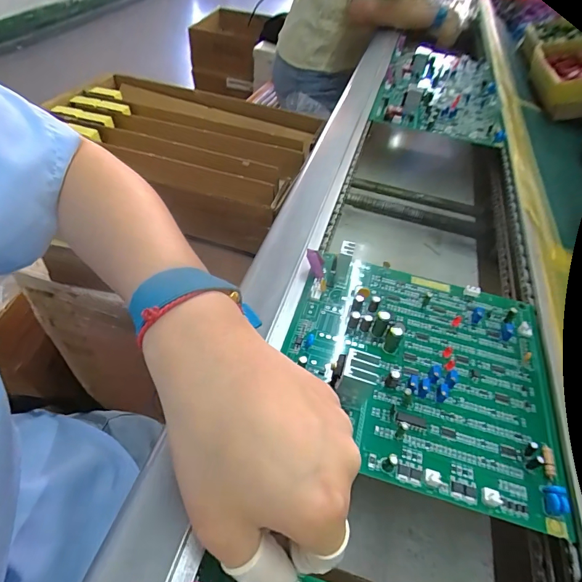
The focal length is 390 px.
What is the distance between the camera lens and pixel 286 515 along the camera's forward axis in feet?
0.475

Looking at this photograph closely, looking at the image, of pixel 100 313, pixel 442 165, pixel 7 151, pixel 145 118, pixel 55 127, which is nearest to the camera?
pixel 7 151

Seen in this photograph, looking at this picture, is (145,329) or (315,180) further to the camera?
(315,180)

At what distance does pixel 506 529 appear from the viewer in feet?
1.036

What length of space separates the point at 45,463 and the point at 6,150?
0.238 m

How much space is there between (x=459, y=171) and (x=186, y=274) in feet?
2.209

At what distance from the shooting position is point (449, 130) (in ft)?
1.817

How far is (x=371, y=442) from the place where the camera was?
0.240 meters

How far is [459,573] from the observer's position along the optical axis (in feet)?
0.939

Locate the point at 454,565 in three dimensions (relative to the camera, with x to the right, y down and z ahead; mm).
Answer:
(122, 205, 290)

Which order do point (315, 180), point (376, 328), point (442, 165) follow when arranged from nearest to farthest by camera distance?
point (376, 328), point (315, 180), point (442, 165)

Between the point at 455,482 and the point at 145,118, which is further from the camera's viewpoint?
the point at 145,118

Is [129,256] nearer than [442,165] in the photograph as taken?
Yes

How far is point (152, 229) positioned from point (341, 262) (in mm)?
156

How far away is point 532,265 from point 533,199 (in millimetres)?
105

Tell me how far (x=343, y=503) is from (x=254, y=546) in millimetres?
41

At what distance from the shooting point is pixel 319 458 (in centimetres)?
15.0

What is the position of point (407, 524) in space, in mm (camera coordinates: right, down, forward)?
(92, 184, 306)

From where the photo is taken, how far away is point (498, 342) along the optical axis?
30.1 centimetres

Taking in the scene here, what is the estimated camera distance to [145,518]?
188mm

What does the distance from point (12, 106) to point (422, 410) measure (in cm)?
31.1

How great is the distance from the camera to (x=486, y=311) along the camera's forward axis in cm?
32.0

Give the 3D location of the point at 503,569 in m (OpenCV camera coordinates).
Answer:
(0.165, 0.216, 0.302)
